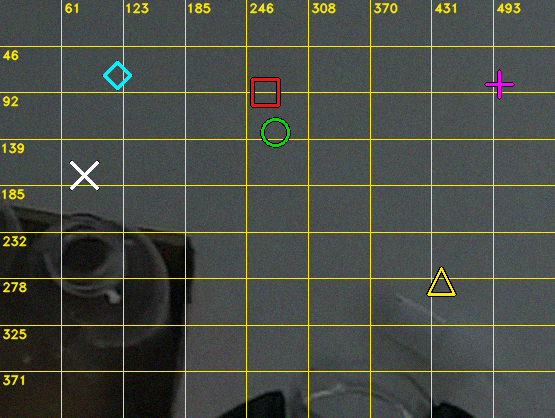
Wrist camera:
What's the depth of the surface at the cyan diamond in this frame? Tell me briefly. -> Looks like 0.428m.
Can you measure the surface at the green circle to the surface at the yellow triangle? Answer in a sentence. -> They're about 0.099m apart.
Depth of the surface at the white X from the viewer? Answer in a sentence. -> It's 0.404m away.
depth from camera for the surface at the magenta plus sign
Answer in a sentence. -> The camera is 0.438m from the surface at the magenta plus sign.
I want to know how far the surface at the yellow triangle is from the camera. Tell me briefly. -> Approximately 0.390m.
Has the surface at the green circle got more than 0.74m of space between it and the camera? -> No
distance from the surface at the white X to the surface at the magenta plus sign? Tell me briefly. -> ~0.192m
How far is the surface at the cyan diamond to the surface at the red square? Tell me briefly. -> Looks like 0.064m.
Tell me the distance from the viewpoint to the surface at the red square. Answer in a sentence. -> The depth is 0.429m.
